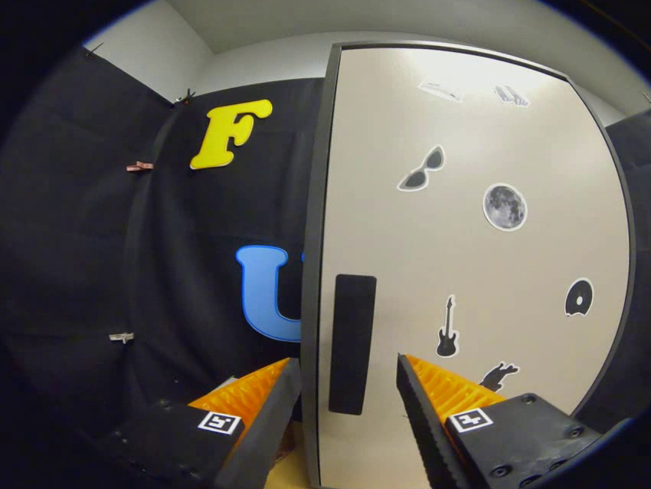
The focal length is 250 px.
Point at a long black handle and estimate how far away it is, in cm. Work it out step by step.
Position in the image: (354, 286)
Opposite edges: (331, 343), (370, 346)
Size in the image = √((370 − 331)² + (346 − 343)²) = 39 px
Actual size ≈ 3.1 cm
Distance = focal length × actual size ÷ size in the image = 250 × 3.1 ÷ 39 = 19.9 cm
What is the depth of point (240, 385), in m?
0.10
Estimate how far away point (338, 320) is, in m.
0.19
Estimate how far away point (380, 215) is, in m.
0.20
